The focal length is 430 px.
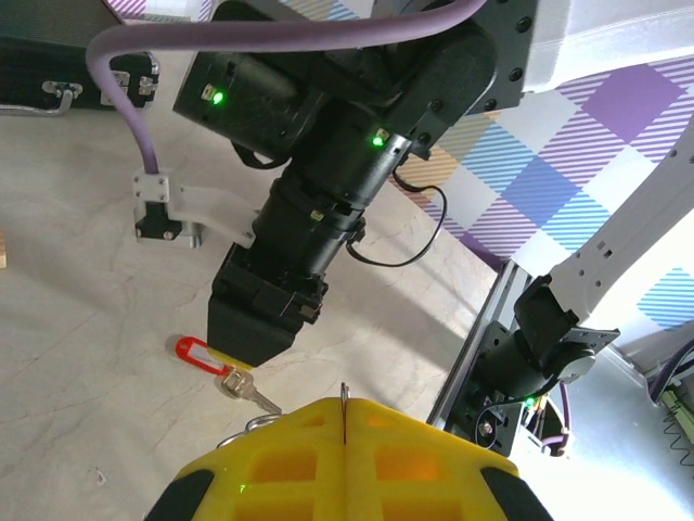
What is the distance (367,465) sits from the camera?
65 mm

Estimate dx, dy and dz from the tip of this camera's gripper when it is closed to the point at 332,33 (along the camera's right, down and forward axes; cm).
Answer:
(-0.4, -11.5, 5.5)

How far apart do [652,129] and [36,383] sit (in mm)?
765

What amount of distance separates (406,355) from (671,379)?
50.9 centimetres

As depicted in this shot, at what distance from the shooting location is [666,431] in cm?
61.7

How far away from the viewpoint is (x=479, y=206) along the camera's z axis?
2.484ft

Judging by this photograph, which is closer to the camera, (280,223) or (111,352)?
(280,223)

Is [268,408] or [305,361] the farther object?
[305,361]

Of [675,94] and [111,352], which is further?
[675,94]

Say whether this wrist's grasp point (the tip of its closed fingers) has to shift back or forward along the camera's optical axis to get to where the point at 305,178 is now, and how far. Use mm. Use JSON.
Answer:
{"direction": "forward", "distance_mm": 133}

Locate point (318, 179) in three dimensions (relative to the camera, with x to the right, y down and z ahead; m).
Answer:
(-0.012, -0.043, 0.223)

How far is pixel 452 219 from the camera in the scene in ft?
2.592

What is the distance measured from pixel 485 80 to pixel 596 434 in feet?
1.737

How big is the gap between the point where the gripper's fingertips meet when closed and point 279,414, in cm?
27.0

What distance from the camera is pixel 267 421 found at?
13.19 inches

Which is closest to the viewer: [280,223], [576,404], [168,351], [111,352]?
[280,223]

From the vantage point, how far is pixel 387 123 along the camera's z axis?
20.1 centimetres

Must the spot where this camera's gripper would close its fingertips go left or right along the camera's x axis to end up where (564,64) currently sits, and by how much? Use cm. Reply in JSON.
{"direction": "right", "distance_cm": 10.6}

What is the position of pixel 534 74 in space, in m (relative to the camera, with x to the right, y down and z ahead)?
(0.092, -0.089, 0.201)

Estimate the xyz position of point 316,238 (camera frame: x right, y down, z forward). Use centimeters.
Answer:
(-1.4, -1.3, 24.0)

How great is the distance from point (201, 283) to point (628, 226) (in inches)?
14.78

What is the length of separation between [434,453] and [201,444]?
0.901ft

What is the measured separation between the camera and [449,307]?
567 mm

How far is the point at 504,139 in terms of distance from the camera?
697 millimetres

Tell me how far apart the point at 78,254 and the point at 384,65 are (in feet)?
0.975

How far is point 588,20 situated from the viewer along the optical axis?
7.52 inches

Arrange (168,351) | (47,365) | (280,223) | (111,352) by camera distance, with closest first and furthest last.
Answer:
(280,223) < (47,365) < (111,352) < (168,351)
